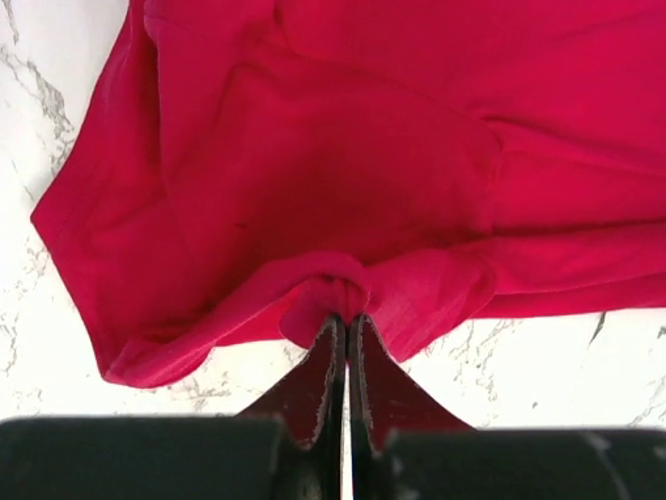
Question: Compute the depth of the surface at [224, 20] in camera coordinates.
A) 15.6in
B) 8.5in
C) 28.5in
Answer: B

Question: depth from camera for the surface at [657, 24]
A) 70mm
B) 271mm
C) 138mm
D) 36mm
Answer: B

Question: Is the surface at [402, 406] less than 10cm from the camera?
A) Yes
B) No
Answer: A

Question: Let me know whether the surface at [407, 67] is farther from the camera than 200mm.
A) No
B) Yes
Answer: B

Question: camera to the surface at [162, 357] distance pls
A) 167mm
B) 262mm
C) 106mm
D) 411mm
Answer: B

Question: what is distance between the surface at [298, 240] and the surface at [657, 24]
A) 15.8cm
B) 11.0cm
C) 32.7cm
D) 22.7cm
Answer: D

